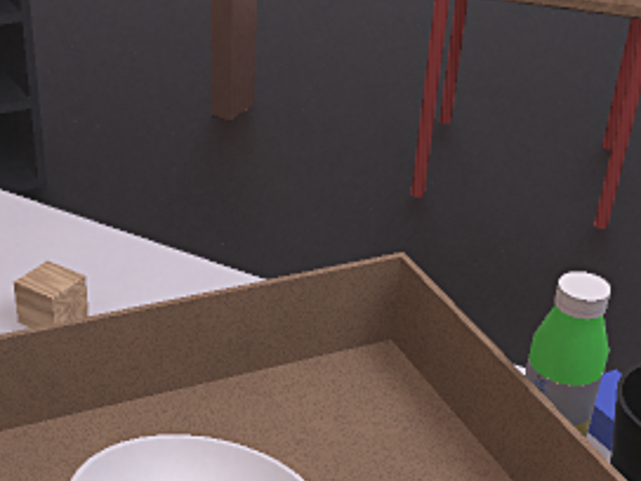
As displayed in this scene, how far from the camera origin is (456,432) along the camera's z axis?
2.422ft

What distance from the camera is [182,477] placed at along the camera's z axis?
60.6cm

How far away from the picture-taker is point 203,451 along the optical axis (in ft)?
2.01

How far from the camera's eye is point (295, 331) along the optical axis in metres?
0.78

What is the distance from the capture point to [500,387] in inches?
27.40

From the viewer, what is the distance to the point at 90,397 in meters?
0.73

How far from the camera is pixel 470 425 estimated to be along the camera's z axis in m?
0.74
